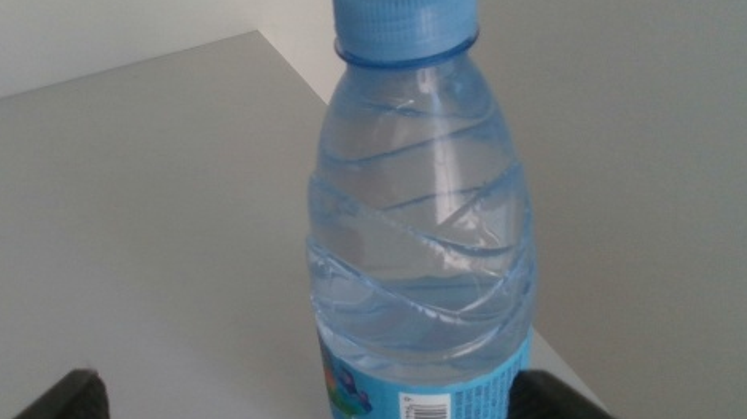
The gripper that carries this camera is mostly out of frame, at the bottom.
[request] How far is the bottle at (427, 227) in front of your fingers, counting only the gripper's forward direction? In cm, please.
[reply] Close to 6.4 centimeters.
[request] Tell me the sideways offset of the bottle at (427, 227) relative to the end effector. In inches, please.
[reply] 1.2 inches right to line up with the bottle at (427, 227).
